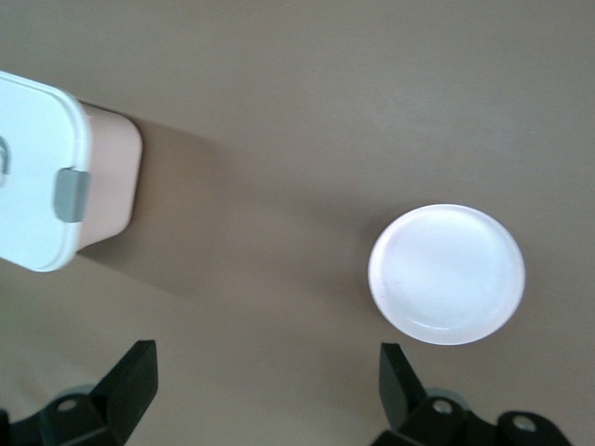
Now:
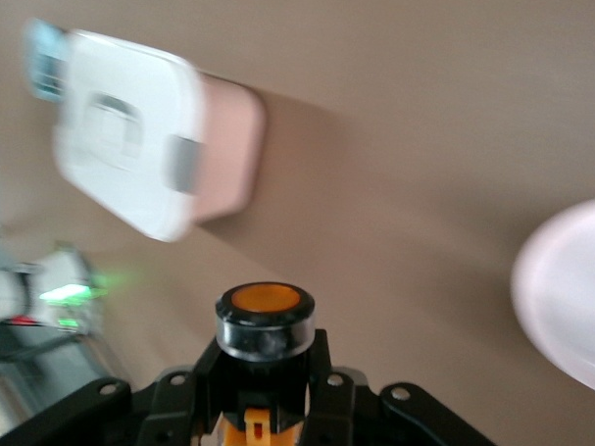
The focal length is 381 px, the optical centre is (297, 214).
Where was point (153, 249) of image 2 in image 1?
[19, 282]
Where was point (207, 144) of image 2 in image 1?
[95, 174]
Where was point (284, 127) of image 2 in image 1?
[169, 156]
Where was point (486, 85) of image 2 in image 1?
[334, 128]
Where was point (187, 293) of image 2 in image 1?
[67, 324]
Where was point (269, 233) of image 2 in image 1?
[157, 254]
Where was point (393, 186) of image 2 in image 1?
[270, 206]
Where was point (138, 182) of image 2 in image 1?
[18, 214]
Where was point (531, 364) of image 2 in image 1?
[379, 332]
